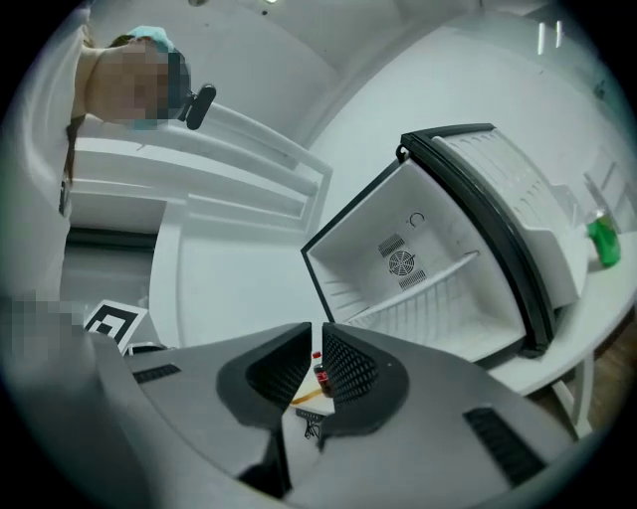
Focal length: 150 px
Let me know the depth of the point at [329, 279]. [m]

It's roughly 0.458 meters from the lens.

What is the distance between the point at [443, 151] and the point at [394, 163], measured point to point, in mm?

About 115 millimeters, straight-line.

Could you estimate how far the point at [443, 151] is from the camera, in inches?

The camera is 7.6 inches from the point at [443, 151].

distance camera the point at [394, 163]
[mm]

Estimated at 295 millimeters.

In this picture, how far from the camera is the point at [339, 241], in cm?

About 46.5 centimeters from the camera.

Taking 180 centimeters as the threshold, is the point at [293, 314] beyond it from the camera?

Nope

